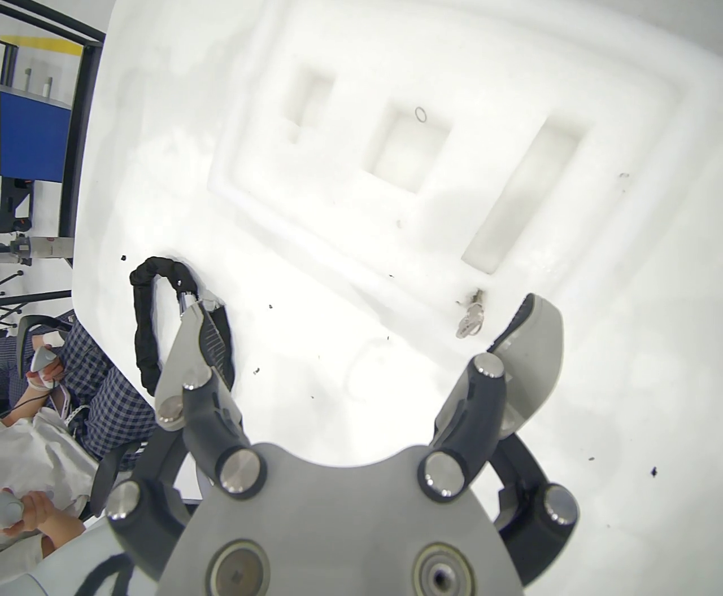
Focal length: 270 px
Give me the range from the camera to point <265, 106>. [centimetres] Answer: 22.4 cm
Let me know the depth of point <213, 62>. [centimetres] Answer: 27.8 cm
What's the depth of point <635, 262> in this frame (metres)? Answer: 0.159 m
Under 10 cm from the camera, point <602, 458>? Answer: no
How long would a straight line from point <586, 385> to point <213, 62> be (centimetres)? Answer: 46.2 cm
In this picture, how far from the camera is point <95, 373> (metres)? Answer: 0.676 m
